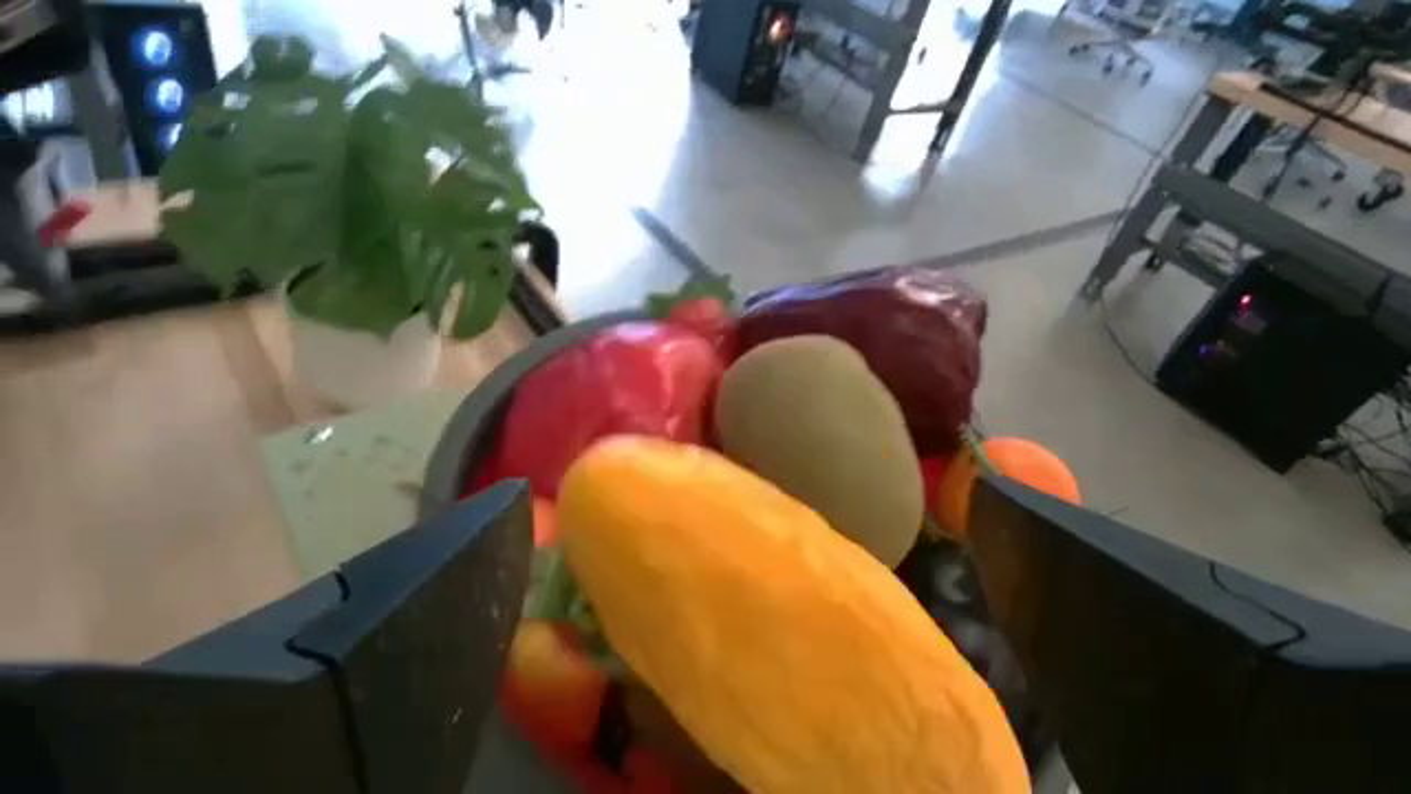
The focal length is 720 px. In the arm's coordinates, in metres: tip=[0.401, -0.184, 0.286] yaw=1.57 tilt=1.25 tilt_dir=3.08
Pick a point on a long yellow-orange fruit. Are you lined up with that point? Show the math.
Long yellow-orange fruit: pixel (770, 629)
Going straight down, the gripper lands at: (738, 607)
Gap right in the image ≈ 0.005 m
Gap up in the image ≈ -0.003 m
Image right, in the arm's axes = (cos(yaw), sin(yaw)) = (cos(1.57), sin(1.57)) = (0.001, 1.000)
Image up, in the arm's axes = (-sin(yaw), cos(yaw)) = (-1.000, 0.001)
Move = gap right × image right + gap up × image up = 0.005 × (0.001, 1.000) + (-0.003) × (-1.000, 0.001) = (0.003, 0.005) m
New position = tip + move = (0.401, -0.184) + (0.003, 0.005) = (0.404, -0.179) m
Length of the move = √(0.003² + 0.005²) = 0.006 m
Lined up (within 0.02 m)? 0.006 < 0.02, so yes
